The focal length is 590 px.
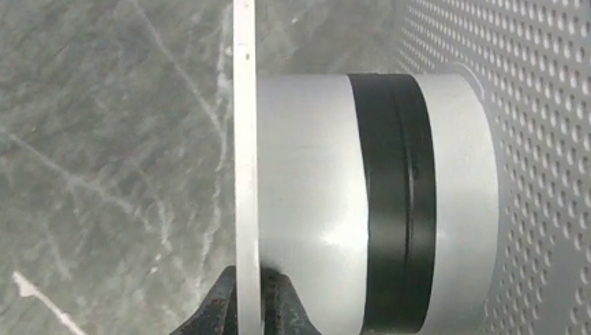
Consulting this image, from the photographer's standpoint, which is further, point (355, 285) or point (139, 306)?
point (139, 306)

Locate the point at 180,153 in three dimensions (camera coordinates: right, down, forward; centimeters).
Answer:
(-9.5, -1.1, 49.0)

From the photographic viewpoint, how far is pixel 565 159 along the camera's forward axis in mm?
121

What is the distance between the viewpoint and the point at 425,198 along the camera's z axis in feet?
0.476

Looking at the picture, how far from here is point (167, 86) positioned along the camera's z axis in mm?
507

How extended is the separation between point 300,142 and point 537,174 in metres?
0.054

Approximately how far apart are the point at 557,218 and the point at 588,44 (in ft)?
0.115

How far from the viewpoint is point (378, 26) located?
0.607 m

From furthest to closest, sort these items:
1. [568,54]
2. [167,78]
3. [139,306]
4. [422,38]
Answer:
[167,78]
[139,306]
[422,38]
[568,54]

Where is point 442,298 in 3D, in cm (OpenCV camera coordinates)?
(3.9, 3.4, 15.3)

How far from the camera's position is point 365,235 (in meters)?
0.144

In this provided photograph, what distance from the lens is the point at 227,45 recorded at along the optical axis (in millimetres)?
541

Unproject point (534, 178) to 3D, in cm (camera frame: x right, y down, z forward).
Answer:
(5.3, 0.3, 13.2)

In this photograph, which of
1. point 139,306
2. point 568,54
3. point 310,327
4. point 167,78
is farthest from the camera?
point 167,78

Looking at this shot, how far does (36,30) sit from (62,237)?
0.175 metres

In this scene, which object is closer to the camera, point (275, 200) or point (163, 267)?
point (275, 200)

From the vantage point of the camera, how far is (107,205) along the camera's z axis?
1.491 ft

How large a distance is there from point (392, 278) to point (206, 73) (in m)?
0.404

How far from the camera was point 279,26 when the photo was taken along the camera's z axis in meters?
0.567

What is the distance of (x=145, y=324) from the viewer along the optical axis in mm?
432

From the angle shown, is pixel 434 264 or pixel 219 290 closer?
pixel 219 290

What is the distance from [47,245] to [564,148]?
394mm

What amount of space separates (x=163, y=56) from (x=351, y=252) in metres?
0.410
